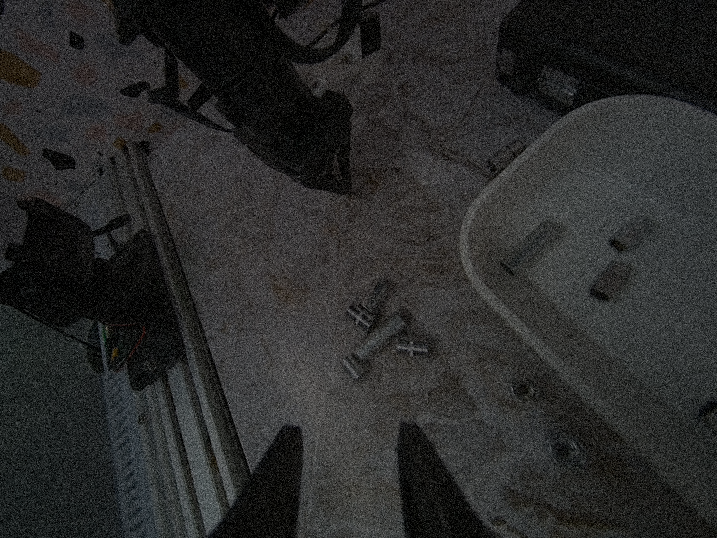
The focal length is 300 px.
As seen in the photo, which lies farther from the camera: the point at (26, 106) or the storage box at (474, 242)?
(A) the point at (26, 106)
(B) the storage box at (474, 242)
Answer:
A
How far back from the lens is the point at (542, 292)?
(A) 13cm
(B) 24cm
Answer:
B
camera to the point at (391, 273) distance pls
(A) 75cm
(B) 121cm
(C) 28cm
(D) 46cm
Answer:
C
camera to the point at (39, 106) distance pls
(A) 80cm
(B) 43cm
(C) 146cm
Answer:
B
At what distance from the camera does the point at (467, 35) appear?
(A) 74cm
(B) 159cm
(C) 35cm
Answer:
C
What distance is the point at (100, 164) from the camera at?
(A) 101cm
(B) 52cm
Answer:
B
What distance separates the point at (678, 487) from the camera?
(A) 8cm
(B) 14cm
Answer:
B
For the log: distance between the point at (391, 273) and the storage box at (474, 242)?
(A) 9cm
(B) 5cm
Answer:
A
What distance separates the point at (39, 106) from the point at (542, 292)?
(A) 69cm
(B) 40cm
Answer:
A
